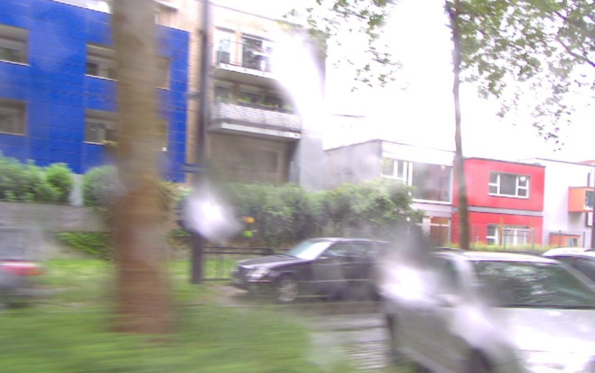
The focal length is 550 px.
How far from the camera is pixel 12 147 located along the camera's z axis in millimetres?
20447

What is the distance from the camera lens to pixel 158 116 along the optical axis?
4.52m

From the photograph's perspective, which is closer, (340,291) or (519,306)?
(519,306)

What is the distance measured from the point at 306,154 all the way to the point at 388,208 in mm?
5690

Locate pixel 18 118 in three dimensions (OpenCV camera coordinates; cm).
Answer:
(-1137, -263, 2284)

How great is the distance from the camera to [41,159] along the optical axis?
69.4 feet

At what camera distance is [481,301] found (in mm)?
4624

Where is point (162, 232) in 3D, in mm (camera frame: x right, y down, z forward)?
(-1084, 354, 4417)

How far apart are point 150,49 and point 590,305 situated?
12.8 feet

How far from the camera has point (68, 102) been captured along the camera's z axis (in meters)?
23.9

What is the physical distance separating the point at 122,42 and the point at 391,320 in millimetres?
4541

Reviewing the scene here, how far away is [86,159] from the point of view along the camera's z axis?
70.3 feet

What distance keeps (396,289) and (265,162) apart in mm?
22334

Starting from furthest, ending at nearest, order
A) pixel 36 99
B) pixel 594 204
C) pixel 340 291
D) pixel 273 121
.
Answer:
pixel 594 204 → pixel 273 121 → pixel 36 99 → pixel 340 291

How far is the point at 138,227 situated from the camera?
421 cm

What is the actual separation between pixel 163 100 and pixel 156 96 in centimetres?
8

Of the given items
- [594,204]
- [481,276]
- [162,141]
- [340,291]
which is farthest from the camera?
[594,204]

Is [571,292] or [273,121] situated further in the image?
[273,121]

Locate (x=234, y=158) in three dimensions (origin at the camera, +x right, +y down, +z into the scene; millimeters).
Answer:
(-3170, -1313, 27903)

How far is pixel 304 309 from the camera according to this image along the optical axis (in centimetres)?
601

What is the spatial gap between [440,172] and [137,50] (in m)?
38.1

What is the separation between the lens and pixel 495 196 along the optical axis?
39073 mm

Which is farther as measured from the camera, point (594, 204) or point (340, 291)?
point (594, 204)
